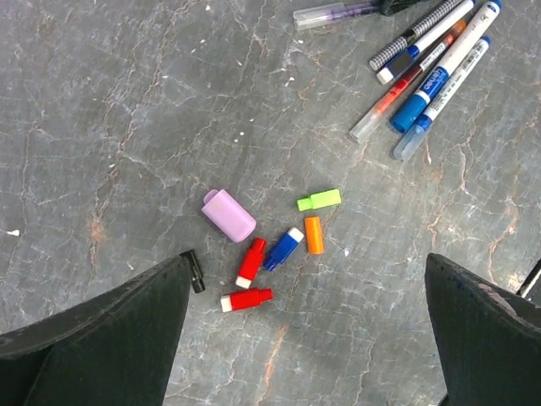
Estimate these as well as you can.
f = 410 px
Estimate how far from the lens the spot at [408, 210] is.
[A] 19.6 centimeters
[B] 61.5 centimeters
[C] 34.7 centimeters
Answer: [C]
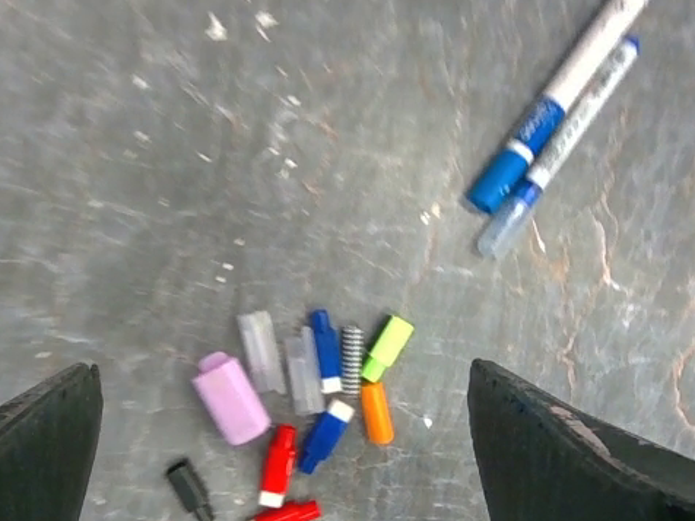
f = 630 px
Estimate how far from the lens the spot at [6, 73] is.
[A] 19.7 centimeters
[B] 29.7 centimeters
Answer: [B]
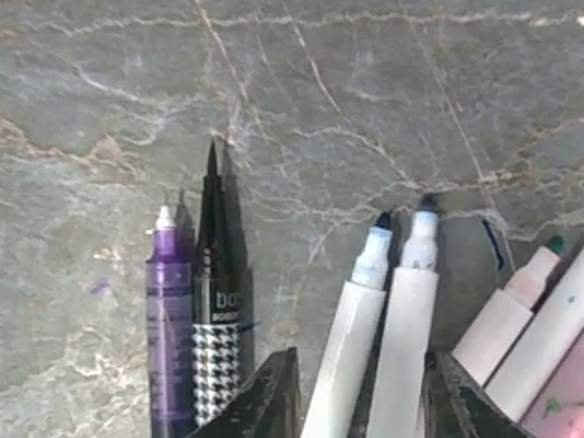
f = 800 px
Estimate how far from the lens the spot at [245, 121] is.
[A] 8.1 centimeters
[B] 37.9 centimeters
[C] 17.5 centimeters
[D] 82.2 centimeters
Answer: [C]
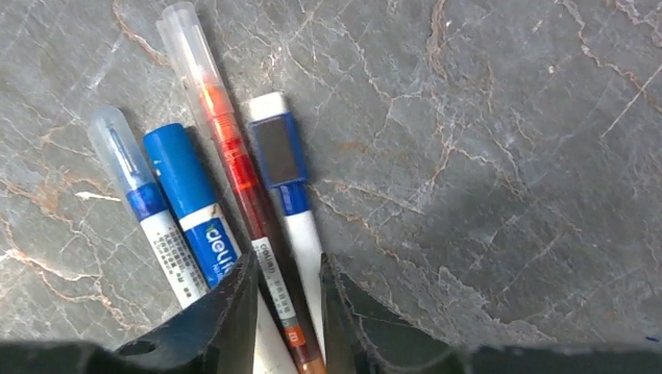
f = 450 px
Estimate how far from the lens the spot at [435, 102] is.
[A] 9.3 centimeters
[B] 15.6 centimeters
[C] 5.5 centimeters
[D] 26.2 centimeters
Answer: [B]
